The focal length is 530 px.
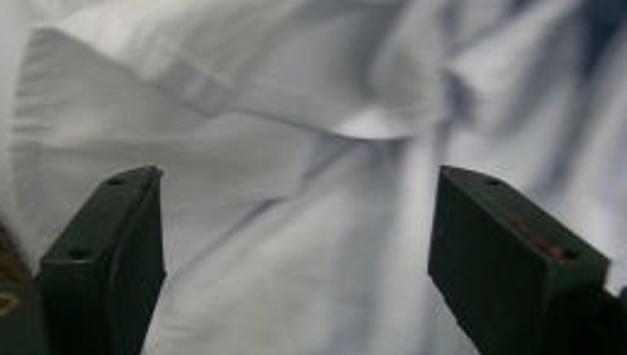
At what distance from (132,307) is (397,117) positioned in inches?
3.53

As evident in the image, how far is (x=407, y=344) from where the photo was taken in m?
0.141

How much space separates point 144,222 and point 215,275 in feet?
0.242

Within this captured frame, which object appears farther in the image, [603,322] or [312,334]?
[312,334]

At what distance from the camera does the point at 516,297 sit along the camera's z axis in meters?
0.073

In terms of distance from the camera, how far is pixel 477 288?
3.21 inches

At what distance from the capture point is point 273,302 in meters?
0.148

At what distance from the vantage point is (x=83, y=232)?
0.228 ft

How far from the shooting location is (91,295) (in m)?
0.062

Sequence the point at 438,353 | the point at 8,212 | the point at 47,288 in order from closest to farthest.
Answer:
the point at 47,288, the point at 438,353, the point at 8,212

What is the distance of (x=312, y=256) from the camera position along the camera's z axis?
0.148 metres

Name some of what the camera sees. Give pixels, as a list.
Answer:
- shirt [280,134]

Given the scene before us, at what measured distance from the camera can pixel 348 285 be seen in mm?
147

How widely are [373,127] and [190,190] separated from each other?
51mm

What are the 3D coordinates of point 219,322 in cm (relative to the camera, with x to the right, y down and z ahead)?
(-2.7, 4.1, 14.8)

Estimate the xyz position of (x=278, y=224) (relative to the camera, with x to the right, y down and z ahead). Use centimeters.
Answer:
(-1.0, 1.3, 15.0)

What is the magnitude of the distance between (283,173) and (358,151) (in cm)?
2.1

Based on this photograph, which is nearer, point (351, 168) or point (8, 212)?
point (351, 168)
